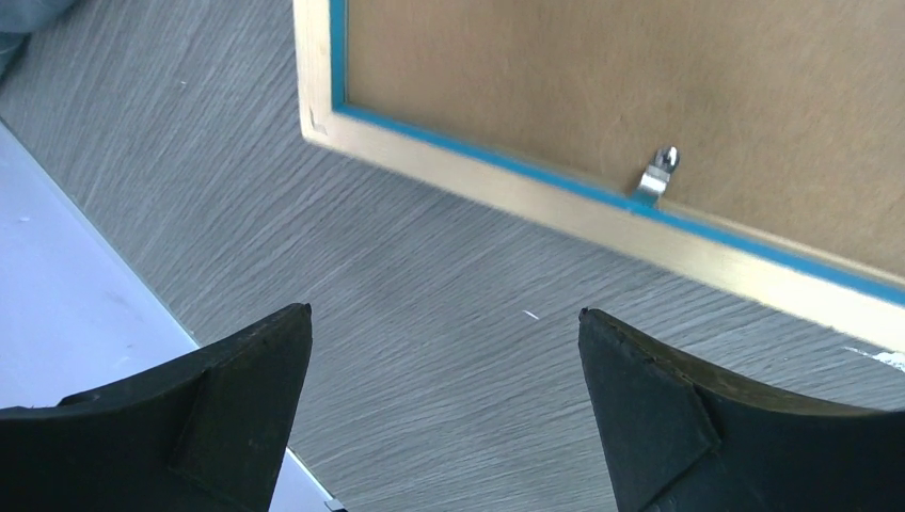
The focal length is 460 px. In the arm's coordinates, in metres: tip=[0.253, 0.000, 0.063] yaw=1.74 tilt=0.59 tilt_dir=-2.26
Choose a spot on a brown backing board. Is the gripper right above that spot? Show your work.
Brown backing board: at (573, 82)
Where the gripper would land: (494, 255)
Gap right in the picture: about 0.025 m
Gap up in the picture: about 0.069 m
Picture right, in the arm's axes = (cos(yaw), sin(yaw)) = (cos(1.74), sin(1.74)) = (-0.168, 0.986)
Picture up, in the arm's axes = (-sin(yaw), cos(yaw)) = (-0.986, -0.168)
Move = gap right * picture right + gap up * picture up = 0.025 * (-0.168, 0.986) + 0.069 * (-0.986, -0.168) = (-0.072, 0.013) m
Goal = tip + move = (0.253, 0.000) + (-0.072, 0.013) = (0.181, 0.013) m
Distance to move = sqrt((-0.072)^2 + 0.013^2) = 0.073 m
Lined up (within 0.02 m)? 0.073 >= 0.02, so no
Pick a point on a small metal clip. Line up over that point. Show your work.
Small metal clip: at (664, 162)
Where the gripper would land: (494, 255)
Gap right in the picture: about 0.057 m
Gap up in the picture: about 0.045 m
Picture right, in the arm's axes = (cos(yaw), sin(yaw)) = (cos(1.74), sin(1.74)) = (-0.168, 0.986)
Picture up, in the arm's axes = (-sin(yaw), cos(yaw)) = (-0.986, -0.168)
Move = gap right * picture right + gap up * picture up = 0.057 * (-0.168, 0.986) + 0.045 * (-0.986, -0.168) = (-0.054, 0.049) m
Goal = tip + move = (0.253, 0.000) + (-0.054, 0.049) = (0.199, 0.049) m
Distance to move = sqrt((-0.054)^2 + 0.049^2) = 0.073 m
Lined up before the move (within 0.02 m)? 0.073 >= 0.02, so no
